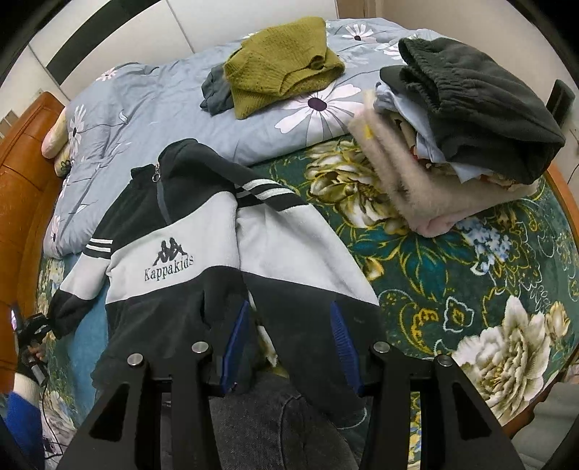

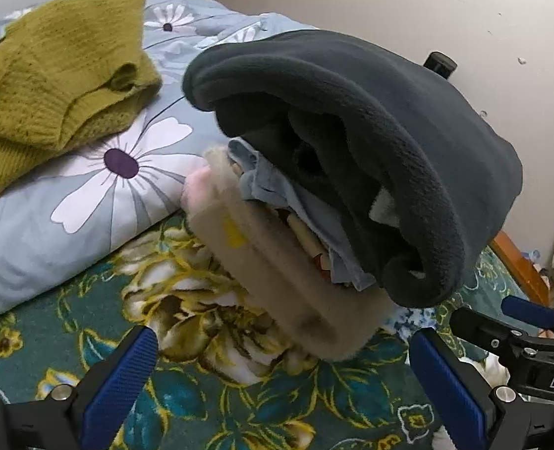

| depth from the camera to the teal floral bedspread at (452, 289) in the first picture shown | 24.1 cm |
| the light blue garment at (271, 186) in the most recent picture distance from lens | 22.3 cm |
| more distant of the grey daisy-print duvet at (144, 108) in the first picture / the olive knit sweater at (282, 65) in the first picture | the grey daisy-print duvet |
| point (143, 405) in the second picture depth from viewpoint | 19.8 cm |
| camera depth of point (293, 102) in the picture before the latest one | 36.5 cm |
